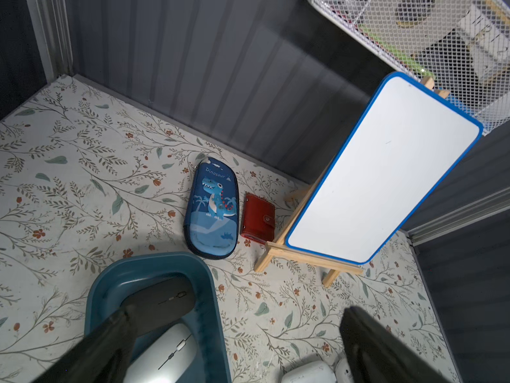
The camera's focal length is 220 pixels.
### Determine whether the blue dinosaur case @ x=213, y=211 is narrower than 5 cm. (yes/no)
no

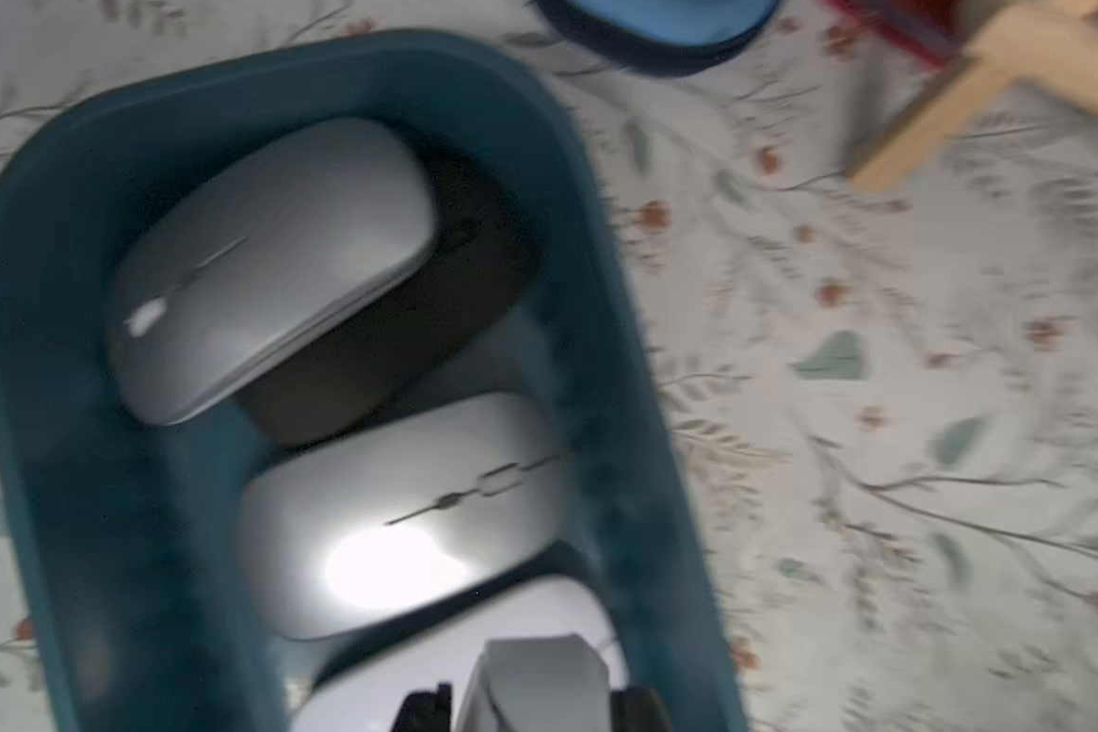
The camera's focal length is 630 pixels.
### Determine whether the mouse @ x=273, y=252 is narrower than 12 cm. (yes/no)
yes

